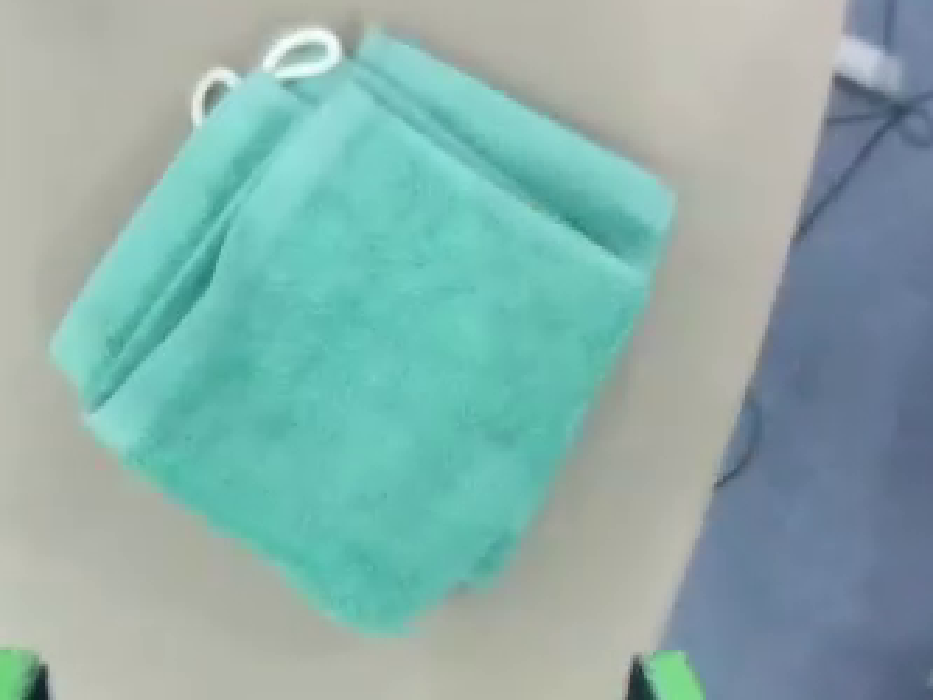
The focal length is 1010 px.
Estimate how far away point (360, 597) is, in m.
0.40
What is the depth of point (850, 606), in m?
1.36
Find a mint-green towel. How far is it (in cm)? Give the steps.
Position in the image: (351, 331)
Edge pixels: (225, 527), (511, 99)
Size in the image = sqrt((511 - 225)^2 + (527 - 99)^2) = 515 px
Physical size: about 21.5 cm
Depth = focal length * physical size / size in the image = 1010 * 21.5 / 515 = 42.2 cm
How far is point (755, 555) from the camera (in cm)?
135.6
